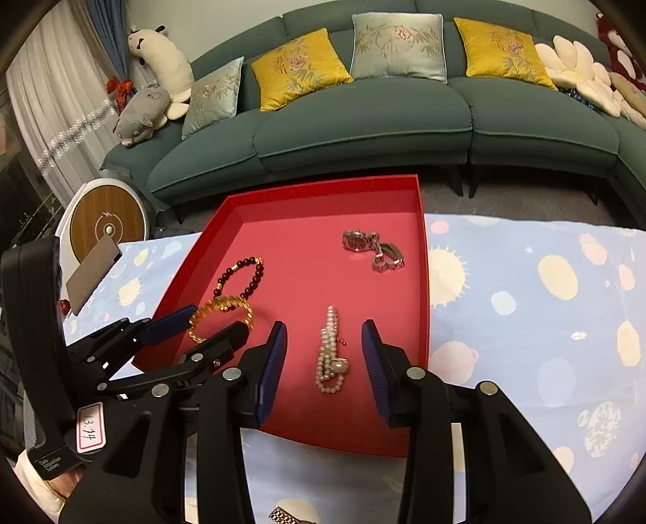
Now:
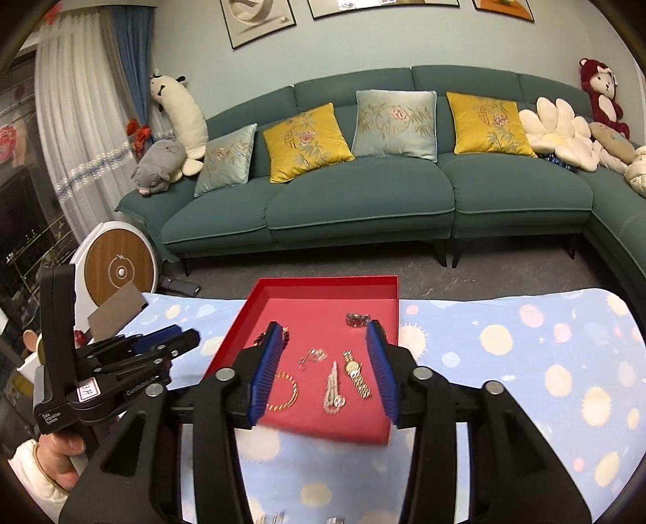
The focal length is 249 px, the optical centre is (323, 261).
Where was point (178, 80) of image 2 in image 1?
[157, 30]
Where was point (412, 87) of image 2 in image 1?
[414, 11]
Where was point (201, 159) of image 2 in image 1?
[186, 102]
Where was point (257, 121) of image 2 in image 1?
[244, 54]
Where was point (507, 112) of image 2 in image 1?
[523, 41]
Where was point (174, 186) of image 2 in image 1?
[159, 132]
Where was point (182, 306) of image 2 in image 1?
[150, 249]
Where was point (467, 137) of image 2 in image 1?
[480, 61]
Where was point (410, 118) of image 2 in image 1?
[415, 38]
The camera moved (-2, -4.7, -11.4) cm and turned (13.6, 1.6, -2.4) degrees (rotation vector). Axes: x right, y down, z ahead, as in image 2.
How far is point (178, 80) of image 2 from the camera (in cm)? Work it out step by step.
Same point in image 1: (157, 30)
Lens distortion: too large to triangulate
Estimated depth ≈ 131.3 cm
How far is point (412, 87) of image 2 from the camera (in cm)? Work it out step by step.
Same point in image 1: (414, 11)
Lens distortion: too large to triangulate
Estimated depth ≈ 107.4 cm
